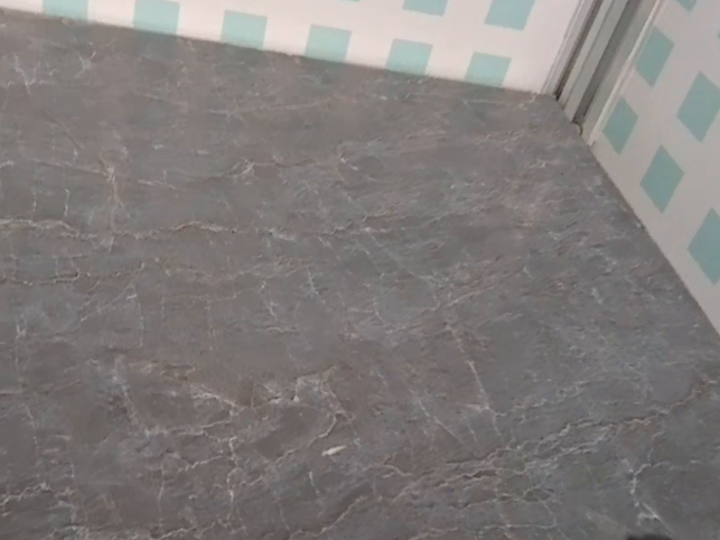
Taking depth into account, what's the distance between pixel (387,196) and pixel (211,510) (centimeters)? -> about 18.8 cm
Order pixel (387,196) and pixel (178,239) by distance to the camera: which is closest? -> pixel (178,239)
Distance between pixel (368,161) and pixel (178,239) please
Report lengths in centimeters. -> about 12.5 cm
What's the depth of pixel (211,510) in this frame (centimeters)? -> about 23.6 cm
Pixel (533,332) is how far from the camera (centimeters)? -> about 33.9 cm
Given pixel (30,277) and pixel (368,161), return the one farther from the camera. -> pixel (368,161)
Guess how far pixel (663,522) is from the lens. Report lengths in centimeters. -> about 28.8 cm
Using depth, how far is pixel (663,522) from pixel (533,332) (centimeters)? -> about 8.2 cm
